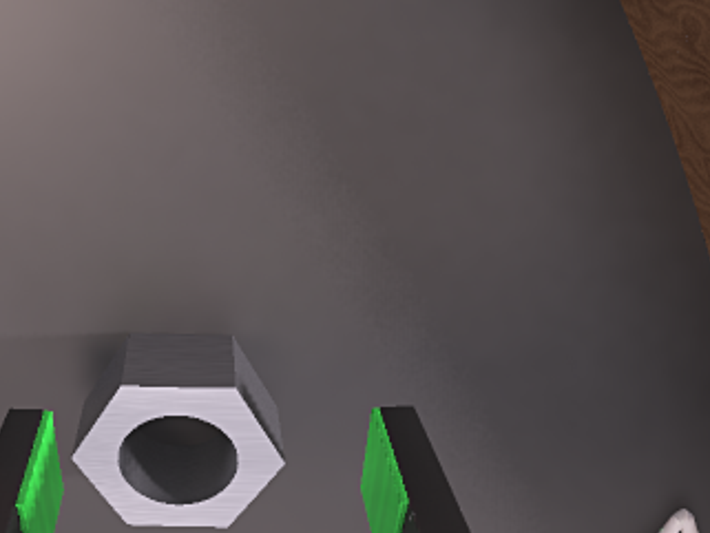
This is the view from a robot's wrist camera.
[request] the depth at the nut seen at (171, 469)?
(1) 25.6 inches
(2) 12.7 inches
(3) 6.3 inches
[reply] 3
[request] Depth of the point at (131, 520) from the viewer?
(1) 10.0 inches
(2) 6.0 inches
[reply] 2
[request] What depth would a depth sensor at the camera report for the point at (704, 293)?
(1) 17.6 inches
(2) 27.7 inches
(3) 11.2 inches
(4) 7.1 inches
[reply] 4
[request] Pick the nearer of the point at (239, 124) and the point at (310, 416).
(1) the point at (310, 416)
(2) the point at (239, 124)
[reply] 2
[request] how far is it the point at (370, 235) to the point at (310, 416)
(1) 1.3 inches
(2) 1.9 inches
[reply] 2
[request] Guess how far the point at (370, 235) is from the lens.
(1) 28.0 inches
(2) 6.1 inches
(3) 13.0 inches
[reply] 2
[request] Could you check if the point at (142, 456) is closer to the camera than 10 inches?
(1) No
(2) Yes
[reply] 2
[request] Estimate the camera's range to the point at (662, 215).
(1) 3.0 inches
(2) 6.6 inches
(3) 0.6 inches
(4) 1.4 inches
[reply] 2
